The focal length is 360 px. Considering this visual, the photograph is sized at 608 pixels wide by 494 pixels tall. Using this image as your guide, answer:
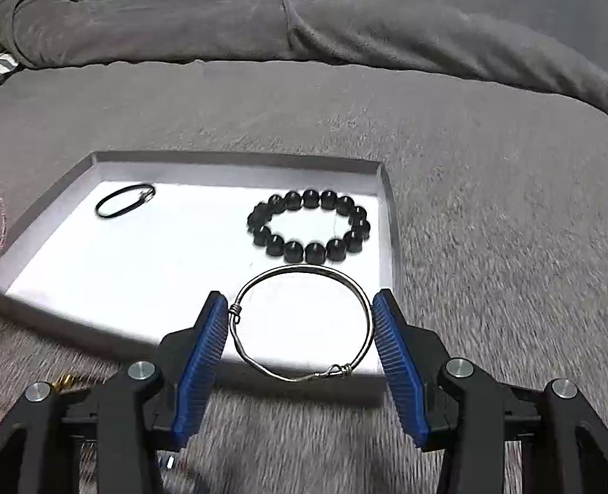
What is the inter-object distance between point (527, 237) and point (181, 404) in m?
0.29

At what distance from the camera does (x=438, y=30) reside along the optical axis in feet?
1.81

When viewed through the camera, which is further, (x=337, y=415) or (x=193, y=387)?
(x=337, y=415)

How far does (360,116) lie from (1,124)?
0.69 metres

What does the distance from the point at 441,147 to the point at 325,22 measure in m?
0.40

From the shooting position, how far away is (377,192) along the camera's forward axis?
0.30m

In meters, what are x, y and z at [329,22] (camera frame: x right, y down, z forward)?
(0.050, -0.419, 0.590)

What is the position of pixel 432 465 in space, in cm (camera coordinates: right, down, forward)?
(6.2, 10.8, 14.6)

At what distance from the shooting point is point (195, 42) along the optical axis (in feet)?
2.15

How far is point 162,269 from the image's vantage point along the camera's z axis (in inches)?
9.97

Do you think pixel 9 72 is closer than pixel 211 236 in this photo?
No

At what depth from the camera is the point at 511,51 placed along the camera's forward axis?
519mm

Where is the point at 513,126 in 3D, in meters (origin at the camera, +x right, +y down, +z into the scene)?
(0.290, -0.158, 0.419)

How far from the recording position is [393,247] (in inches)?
9.07

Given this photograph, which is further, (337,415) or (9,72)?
(9,72)

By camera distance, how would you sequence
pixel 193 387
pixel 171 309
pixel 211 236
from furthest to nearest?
pixel 211 236, pixel 171 309, pixel 193 387

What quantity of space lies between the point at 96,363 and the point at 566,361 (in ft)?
0.95

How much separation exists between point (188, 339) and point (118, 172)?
0.993ft

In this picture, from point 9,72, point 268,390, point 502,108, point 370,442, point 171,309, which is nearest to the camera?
point 370,442

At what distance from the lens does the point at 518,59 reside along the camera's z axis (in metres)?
0.52

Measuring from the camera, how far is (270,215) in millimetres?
287

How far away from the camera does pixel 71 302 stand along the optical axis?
22.6 cm

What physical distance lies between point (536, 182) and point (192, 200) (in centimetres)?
34.5
